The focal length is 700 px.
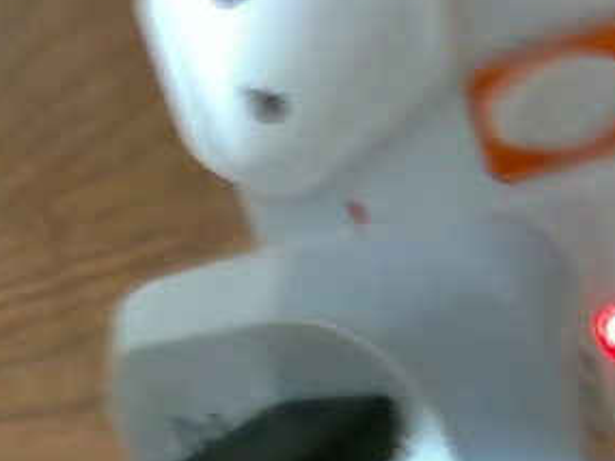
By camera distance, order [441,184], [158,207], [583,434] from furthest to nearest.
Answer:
[158,207], [441,184], [583,434]

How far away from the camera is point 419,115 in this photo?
9.8cm

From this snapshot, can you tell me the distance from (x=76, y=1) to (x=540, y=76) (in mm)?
112

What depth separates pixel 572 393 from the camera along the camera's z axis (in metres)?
0.073

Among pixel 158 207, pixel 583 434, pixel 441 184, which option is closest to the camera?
pixel 583 434

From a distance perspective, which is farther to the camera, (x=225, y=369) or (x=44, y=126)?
(x=44, y=126)

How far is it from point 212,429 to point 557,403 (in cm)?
4.1

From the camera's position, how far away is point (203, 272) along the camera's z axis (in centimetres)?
9.1

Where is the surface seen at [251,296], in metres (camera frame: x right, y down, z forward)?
(-0.007, 0.008, 0.082)

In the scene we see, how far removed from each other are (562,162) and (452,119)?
0.60 inches

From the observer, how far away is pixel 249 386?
0.267 ft

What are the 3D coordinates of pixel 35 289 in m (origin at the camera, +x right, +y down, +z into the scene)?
(-0.076, 0.017, 0.194)

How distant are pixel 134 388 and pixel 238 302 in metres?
0.023

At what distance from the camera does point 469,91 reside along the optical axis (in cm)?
9.4

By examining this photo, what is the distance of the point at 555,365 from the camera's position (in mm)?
72

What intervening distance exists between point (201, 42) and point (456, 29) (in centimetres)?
4.0

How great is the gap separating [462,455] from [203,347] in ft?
0.107

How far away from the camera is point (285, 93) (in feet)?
0.348

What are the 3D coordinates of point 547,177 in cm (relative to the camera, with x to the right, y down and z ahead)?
(3.1, -0.7, 9.3)

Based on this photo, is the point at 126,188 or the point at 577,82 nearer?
the point at 577,82

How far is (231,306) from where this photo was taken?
0.083 meters

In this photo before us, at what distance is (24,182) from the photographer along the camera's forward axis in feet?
0.608
